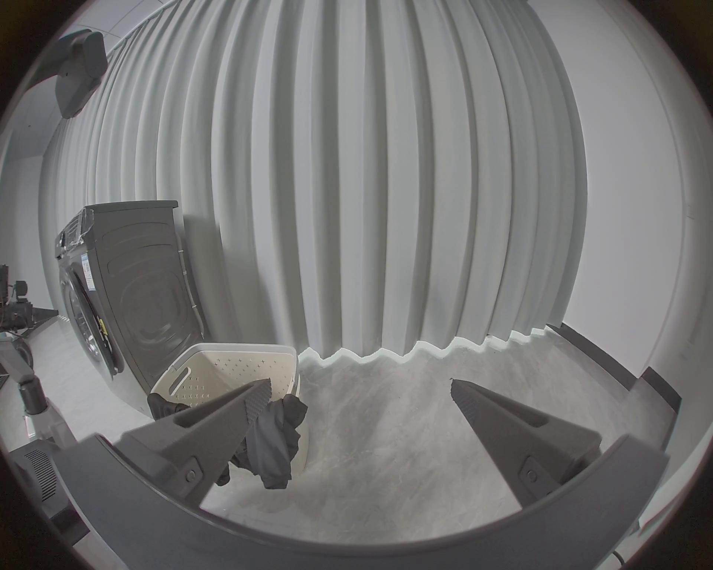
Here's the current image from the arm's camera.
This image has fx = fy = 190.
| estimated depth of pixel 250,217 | 0.795 meters |
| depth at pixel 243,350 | 0.527 meters |
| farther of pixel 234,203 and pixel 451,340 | pixel 451,340 |
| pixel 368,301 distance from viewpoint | 0.869 meters |
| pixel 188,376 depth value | 0.439 meters |
